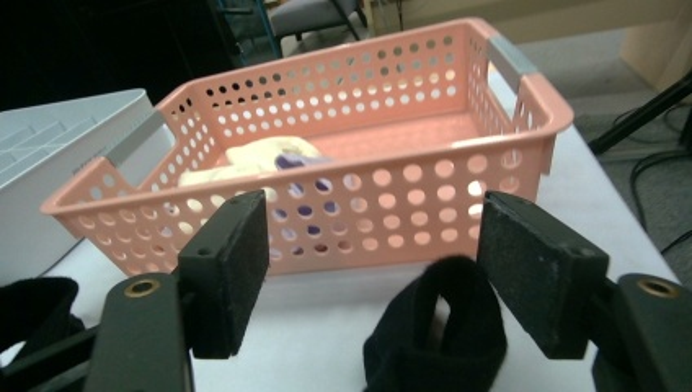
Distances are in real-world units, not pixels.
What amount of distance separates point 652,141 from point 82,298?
1616mm

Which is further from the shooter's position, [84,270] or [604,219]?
[84,270]

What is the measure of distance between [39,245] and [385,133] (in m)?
0.32

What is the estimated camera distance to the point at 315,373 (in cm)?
17.6

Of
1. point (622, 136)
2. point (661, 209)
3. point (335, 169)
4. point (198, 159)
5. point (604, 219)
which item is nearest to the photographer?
point (335, 169)

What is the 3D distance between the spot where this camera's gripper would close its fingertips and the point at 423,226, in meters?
0.09

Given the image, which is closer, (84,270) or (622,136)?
(84,270)

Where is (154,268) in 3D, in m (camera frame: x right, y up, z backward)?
(-0.129, -0.050, -0.239)

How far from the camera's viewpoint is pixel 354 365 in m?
0.17

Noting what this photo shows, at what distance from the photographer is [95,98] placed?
0.44 meters

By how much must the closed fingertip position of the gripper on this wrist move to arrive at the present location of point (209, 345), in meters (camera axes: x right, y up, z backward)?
(-0.037, -0.024, 0.040)

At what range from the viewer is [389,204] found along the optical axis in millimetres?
186

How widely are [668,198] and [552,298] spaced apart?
1319 millimetres

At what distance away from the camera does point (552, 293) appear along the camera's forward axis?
7.0 cm

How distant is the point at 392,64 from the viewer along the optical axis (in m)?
0.33

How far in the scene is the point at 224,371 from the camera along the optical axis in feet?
0.62

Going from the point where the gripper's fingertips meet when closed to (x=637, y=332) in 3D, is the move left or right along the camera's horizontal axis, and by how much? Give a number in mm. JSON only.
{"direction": "right", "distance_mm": 36}

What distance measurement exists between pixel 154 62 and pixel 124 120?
1232mm

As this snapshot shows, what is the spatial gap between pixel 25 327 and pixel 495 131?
12.66 inches

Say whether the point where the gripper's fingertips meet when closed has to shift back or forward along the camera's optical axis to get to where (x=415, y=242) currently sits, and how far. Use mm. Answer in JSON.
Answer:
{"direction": "forward", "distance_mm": 91}

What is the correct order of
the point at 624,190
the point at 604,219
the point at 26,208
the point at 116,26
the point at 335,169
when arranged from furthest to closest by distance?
the point at 116,26 → the point at 624,190 → the point at 26,208 → the point at 604,219 → the point at 335,169

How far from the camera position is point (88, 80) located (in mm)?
1332

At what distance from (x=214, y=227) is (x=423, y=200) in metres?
0.12

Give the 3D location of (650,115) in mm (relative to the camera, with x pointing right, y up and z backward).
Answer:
(1020, 269, -1177)

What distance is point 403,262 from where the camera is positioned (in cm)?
21.5

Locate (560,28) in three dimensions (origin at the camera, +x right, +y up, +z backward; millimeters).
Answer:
(826, 640, -1349)

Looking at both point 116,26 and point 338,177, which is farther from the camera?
point 116,26
